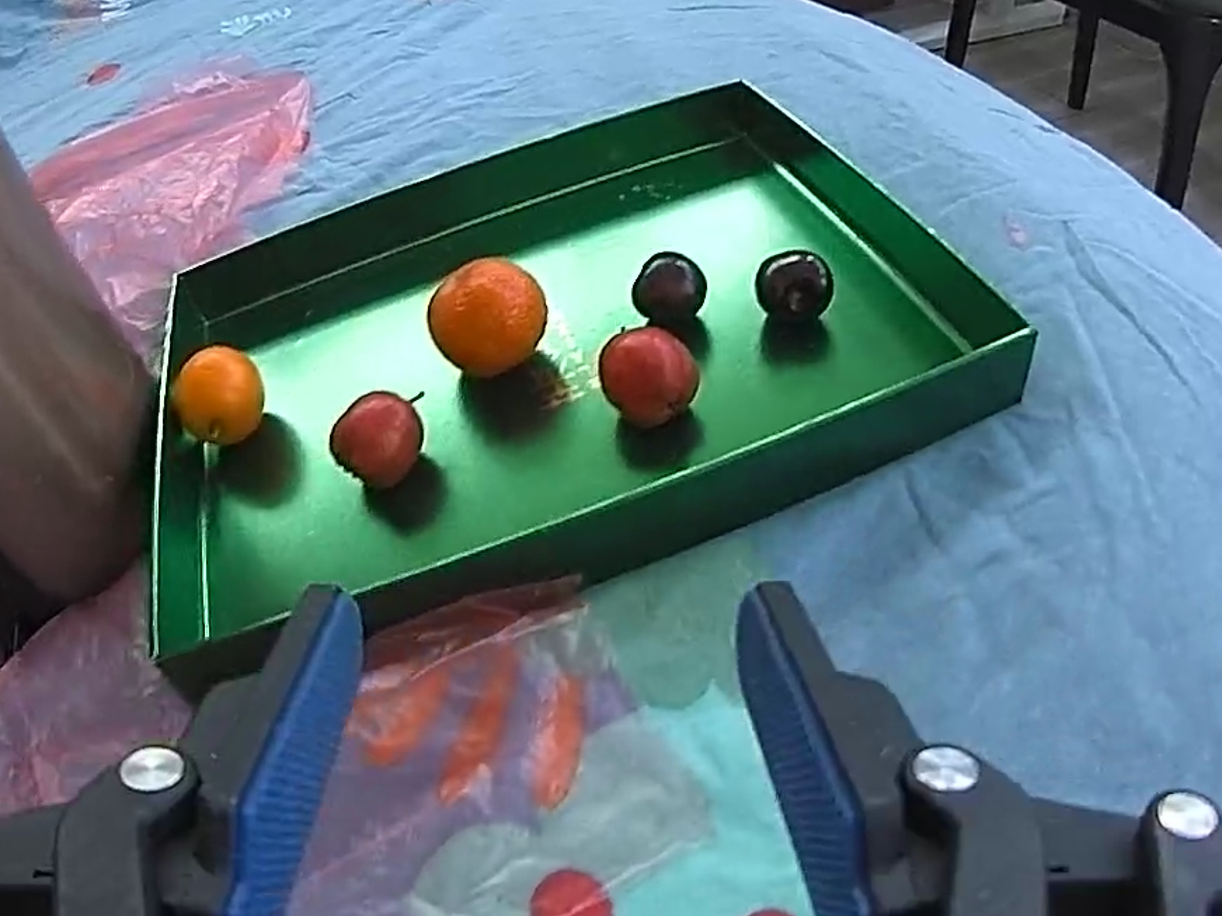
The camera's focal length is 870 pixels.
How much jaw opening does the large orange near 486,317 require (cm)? Something like 4.4 centimetres.
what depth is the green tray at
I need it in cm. Roughly 26.6 centimetres from the viewpoint.
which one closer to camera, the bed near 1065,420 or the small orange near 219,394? The bed, I think.
